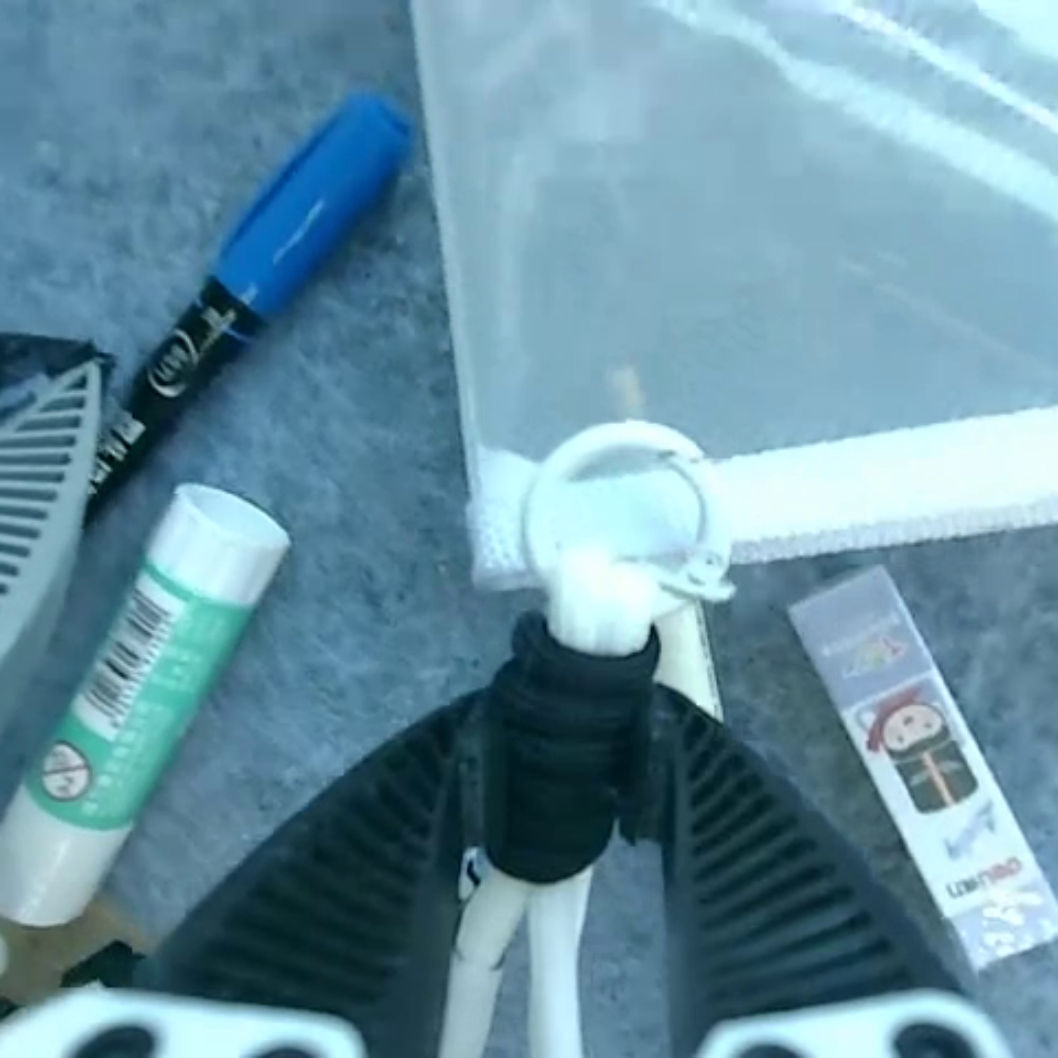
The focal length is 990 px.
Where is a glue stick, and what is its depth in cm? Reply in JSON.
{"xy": [131, 673], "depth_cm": 16.6}
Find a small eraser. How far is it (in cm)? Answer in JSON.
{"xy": [911, 761], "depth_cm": 15.0}
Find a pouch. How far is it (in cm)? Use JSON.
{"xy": [878, 221], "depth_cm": 16.1}
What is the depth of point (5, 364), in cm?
16.4
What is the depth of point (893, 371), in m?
0.16
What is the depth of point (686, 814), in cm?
10.3
